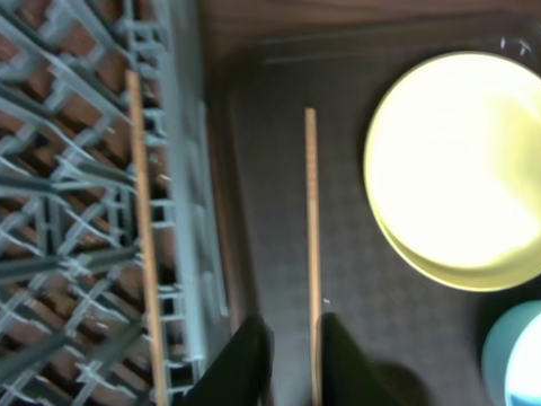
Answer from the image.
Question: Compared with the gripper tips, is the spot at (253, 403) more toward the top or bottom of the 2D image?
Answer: bottom

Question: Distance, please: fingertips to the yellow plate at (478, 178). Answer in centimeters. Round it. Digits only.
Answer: 26

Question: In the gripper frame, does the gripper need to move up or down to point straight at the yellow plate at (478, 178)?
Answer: down

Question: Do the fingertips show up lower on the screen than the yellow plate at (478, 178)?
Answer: yes

